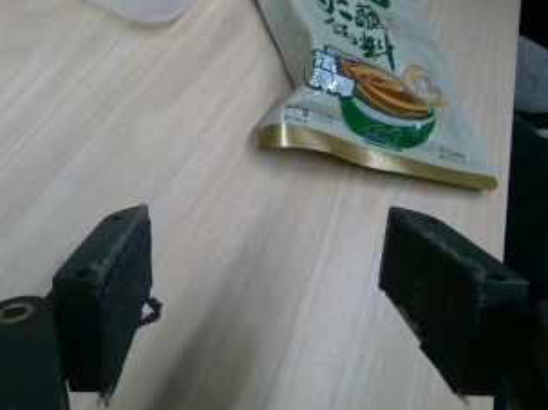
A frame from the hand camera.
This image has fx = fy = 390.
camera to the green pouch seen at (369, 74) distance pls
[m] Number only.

0.196

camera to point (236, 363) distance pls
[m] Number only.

0.133

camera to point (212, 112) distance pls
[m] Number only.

0.178

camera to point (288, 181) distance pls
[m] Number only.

0.174

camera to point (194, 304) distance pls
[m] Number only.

0.137

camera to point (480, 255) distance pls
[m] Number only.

0.078

